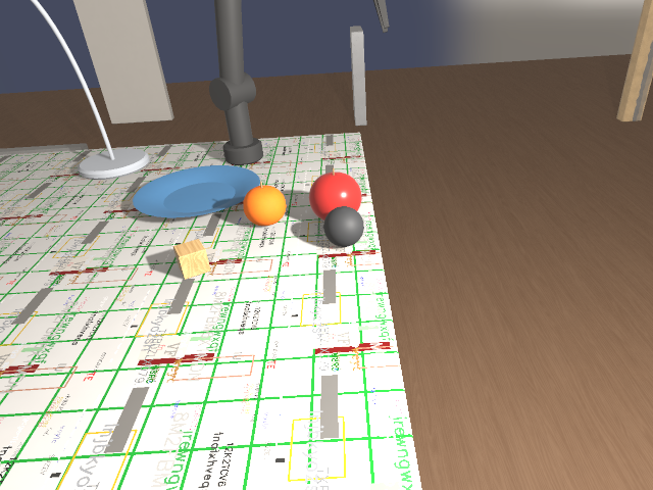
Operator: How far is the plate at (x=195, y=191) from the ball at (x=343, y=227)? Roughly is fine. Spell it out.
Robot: thirty-six centimetres
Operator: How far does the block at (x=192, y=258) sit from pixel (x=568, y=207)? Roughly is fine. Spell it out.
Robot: two hundred centimetres
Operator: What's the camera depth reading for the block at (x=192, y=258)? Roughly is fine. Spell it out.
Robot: sixty-three centimetres
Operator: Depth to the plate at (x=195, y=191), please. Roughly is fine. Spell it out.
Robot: eighty-eight centimetres
